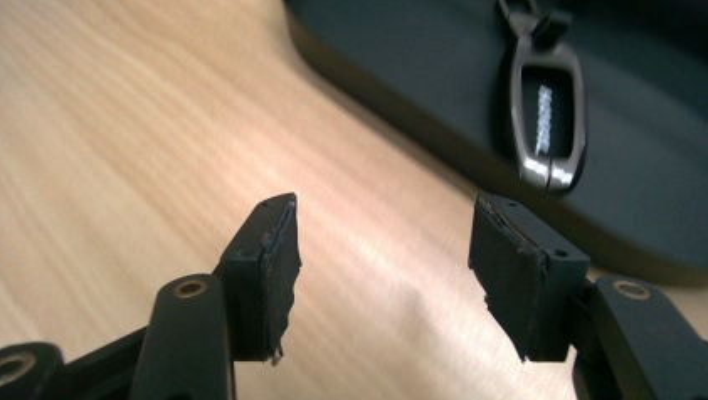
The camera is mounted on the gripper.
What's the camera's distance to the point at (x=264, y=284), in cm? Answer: Around 7.0 cm.
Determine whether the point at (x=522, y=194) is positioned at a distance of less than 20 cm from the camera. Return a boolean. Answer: True
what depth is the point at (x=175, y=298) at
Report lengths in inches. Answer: I'd say 2.5 in.
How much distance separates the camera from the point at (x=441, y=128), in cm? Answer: I'd estimate 16.4 cm.
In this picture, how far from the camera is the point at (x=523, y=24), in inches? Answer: Depth: 8.4 in.
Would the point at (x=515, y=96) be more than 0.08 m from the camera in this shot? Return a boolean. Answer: True
